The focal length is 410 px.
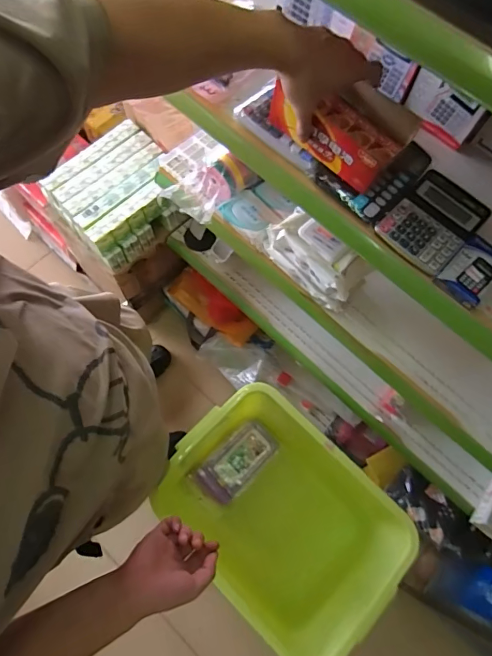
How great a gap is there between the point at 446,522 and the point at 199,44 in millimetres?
1371

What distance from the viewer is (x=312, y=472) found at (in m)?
1.318

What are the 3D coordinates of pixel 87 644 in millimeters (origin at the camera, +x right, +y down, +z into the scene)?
(-173, 345, 436)

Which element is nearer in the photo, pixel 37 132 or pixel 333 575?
pixel 37 132

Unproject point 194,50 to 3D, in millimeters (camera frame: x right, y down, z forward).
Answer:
(-49, -266, 392)

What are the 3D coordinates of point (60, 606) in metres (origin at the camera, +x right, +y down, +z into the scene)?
(-0.208, 0.312, 0.446)

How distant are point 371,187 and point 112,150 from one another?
87.6 cm

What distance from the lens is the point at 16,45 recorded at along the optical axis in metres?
0.260

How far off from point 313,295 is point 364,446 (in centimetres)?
72.5

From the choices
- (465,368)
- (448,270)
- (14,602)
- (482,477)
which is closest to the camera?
(14,602)

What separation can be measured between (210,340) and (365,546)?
0.804 meters

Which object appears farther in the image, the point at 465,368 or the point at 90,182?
the point at 90,182

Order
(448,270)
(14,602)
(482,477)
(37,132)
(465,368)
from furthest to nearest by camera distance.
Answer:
(482,477) > (465,368) > (448,270) > (14,602) > (37,132)

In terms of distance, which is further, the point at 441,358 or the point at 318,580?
the point at 318,580

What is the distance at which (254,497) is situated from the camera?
1359mm

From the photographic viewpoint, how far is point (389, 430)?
1109 mm

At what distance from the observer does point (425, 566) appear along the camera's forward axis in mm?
1361

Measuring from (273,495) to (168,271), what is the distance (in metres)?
0.839

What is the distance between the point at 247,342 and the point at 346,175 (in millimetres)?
872

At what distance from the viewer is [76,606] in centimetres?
44.9

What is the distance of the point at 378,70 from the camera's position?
0.536 m

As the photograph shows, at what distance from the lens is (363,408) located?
3.713 ft

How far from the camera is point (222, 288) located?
127.1cm
